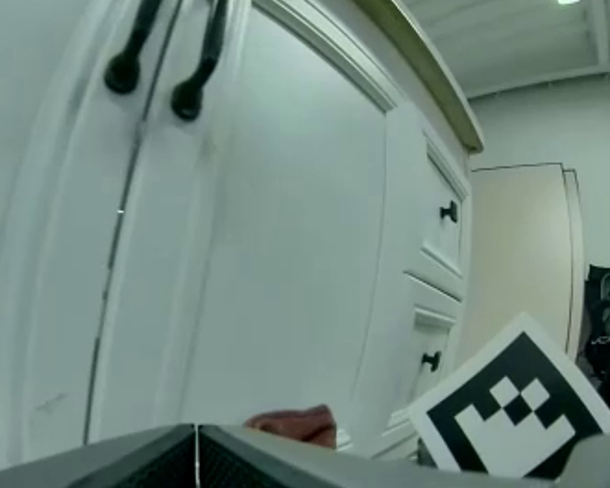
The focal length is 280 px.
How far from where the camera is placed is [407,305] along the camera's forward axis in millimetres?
337

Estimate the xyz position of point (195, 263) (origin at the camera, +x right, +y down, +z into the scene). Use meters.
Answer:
(-0.057, 0.010, 0.140)

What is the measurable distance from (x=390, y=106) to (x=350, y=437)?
36.4 centimetres

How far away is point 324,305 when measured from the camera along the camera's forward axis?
0.23 metres

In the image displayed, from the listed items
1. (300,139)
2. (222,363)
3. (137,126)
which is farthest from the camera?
(300,139)

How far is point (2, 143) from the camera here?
0.238 ft

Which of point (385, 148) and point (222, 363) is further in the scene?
point (385, 148)

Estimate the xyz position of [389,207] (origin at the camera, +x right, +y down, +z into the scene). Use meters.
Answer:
(0.088, -0.038, 0.309)

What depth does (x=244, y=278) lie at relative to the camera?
0.550ft

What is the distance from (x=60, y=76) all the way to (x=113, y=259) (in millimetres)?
98

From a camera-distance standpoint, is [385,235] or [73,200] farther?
[385,235]

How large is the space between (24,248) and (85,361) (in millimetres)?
60

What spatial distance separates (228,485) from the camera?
72mm

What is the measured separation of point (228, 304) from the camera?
157 mm

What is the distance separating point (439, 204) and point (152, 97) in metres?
0.42

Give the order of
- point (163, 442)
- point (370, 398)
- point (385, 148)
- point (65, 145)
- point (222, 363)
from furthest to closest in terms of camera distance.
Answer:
point (385, 148)
point (370, 398)
point (222, 363)
point (65, 145)
point (163, 442)

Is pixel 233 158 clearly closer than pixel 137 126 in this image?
No

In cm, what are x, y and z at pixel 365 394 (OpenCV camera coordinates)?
(7.0, 15.1, 27.7)

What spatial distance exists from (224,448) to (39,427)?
0.09 meters

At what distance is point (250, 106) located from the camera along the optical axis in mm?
181

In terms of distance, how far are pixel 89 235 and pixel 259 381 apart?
142 millimetres

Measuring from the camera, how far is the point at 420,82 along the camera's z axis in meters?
0.45

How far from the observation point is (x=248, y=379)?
168 millimetres
